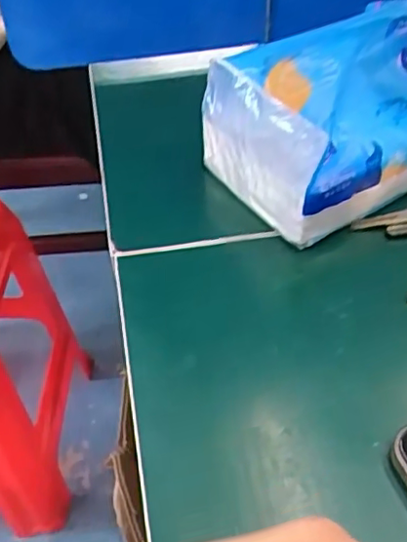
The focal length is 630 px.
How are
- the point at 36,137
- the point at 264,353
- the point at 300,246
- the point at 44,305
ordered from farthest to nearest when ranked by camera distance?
the point at 44,305 → the point at 36,137 → the point at 300,246 → the point at 264,353

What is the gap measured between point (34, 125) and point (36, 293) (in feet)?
0.956

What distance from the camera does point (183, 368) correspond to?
0.316 m

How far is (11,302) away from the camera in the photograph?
104.3 centimetres

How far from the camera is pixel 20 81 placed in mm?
756

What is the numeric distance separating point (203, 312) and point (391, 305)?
0.098m

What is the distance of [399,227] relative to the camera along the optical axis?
14.21 inches

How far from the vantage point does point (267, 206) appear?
350 millimetres

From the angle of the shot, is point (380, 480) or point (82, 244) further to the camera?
point (82, 244)

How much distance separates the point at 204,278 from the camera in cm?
34.5

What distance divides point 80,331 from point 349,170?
0.900m

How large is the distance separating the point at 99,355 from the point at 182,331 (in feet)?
2.908

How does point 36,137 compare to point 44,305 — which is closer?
point 36,137

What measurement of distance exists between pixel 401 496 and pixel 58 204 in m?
1.218

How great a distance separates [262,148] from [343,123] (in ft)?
0.146

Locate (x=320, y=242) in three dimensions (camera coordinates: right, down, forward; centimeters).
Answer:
(6.6, -1.6, 35.6)

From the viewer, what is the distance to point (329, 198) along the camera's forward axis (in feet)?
1.084

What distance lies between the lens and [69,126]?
0.842m

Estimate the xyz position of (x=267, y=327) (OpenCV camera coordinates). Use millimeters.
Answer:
(33, 29, 325)

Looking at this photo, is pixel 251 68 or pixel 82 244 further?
pixel 82 244

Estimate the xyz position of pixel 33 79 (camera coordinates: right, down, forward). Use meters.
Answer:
(-0.197, -0.222, 0.754)

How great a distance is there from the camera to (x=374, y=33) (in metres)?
0.349

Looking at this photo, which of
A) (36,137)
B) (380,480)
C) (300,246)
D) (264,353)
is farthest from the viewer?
(36,137)
